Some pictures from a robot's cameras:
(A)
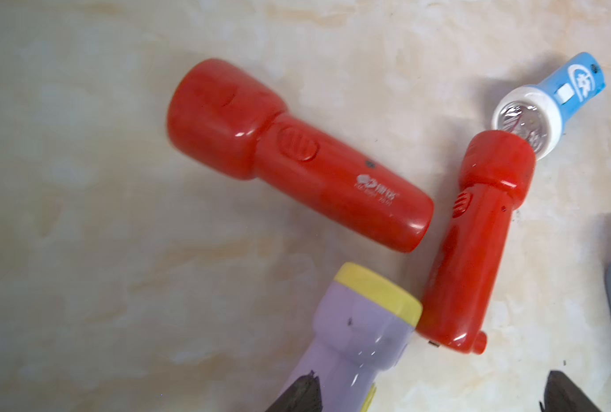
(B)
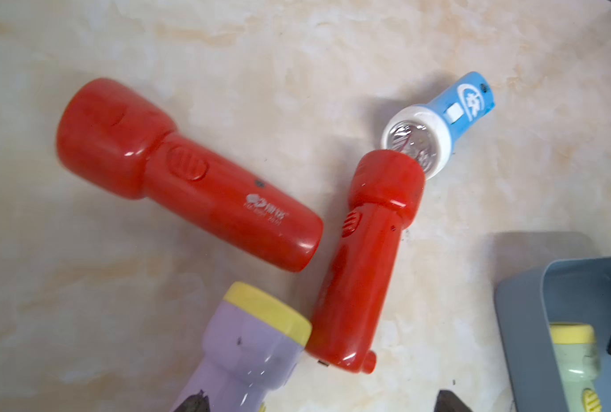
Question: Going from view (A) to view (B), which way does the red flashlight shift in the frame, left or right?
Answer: left

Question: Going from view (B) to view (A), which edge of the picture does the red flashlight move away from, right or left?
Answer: left

